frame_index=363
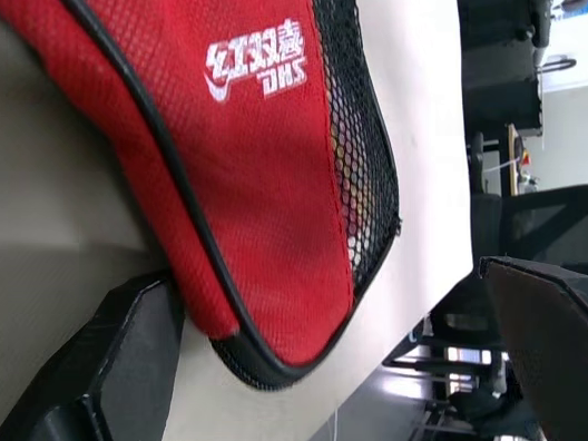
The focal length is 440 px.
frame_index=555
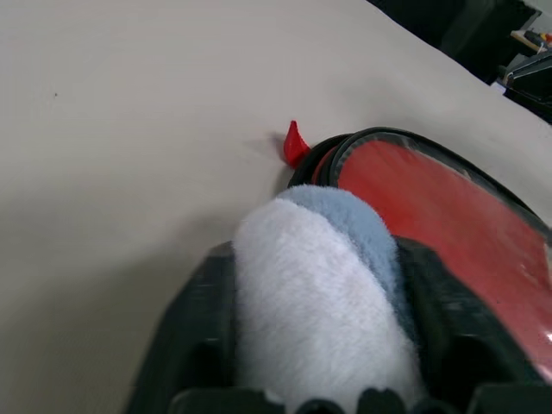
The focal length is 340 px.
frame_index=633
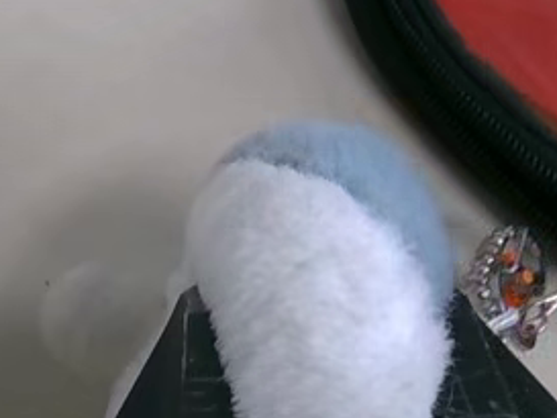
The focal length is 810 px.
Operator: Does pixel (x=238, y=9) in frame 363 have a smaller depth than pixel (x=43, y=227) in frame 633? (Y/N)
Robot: Y
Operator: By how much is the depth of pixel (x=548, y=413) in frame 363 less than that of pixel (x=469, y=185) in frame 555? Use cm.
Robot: 15.9 centimetres
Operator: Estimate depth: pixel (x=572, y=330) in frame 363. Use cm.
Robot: about 7.2 centimetres
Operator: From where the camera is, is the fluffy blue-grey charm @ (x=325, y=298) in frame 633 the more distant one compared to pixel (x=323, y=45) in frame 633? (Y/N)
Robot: N
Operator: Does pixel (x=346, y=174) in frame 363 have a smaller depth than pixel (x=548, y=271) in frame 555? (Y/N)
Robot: Y
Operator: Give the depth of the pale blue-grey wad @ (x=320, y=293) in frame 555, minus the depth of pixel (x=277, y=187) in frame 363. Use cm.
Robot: -4.7 centimetres
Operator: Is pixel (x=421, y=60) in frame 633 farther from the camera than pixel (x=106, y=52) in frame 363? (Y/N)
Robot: Y
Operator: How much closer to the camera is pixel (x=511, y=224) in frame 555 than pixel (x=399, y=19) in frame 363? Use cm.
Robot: 7.9 centimetres
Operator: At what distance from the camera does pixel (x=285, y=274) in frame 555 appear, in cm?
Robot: about 7.2 centimetres
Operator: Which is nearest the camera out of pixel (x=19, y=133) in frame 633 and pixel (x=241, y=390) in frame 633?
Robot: pixel (x=241, y=390) in frame 633
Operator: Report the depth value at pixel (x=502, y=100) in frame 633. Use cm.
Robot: about 17.1 centimetres
